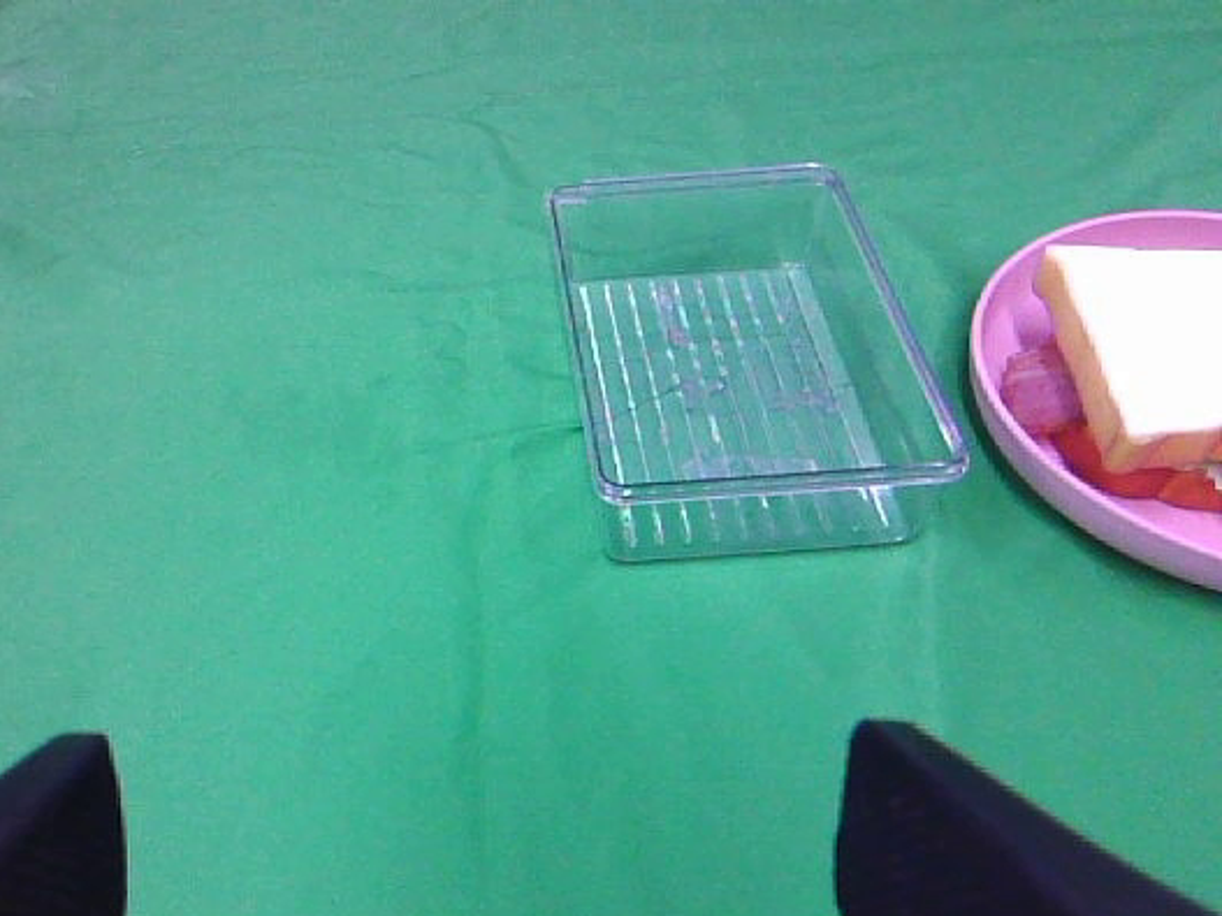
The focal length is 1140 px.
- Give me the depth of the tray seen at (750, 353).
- 52cm
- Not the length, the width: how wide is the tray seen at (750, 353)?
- 14cm
